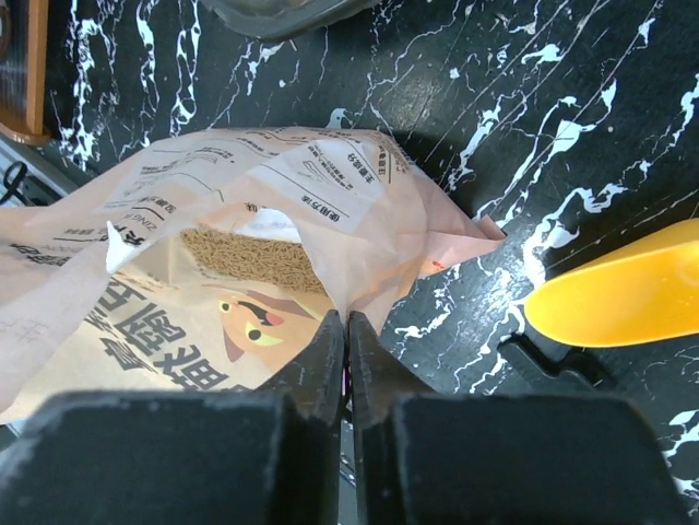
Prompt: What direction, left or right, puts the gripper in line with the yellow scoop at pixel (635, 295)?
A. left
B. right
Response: B

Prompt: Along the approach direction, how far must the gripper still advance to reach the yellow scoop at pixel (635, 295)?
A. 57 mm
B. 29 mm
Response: A

